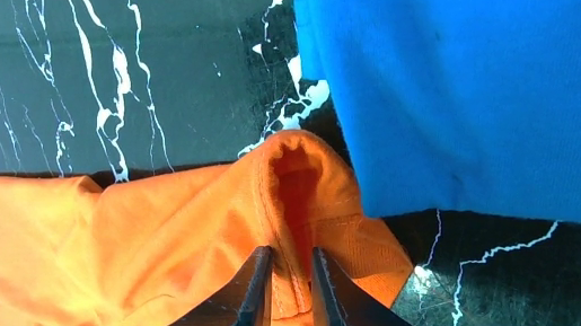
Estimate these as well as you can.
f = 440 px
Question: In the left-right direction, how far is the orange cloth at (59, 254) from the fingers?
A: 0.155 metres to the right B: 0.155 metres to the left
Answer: B

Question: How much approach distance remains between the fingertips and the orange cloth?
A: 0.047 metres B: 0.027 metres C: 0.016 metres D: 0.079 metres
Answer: D

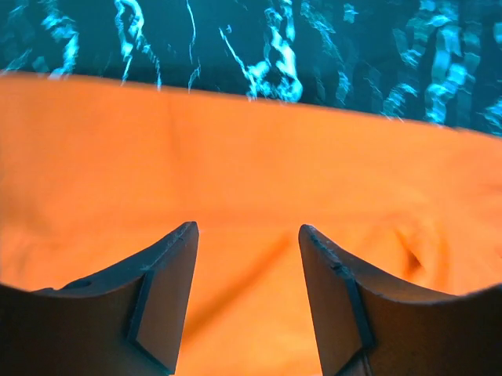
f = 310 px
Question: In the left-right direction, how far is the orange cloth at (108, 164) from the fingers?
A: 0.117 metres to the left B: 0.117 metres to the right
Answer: A

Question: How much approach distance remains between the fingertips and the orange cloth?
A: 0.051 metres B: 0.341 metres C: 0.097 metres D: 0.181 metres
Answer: C

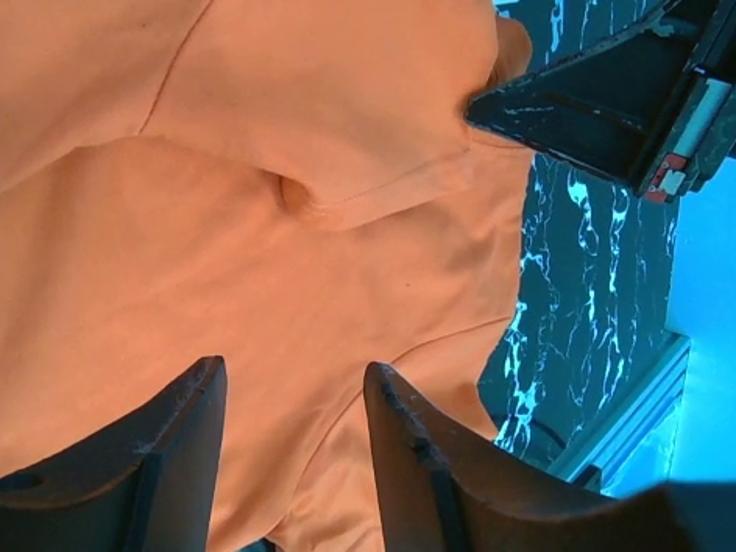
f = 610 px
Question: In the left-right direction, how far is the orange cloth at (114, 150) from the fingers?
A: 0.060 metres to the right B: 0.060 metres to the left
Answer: B

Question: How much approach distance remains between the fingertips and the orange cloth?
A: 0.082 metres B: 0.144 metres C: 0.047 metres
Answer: A

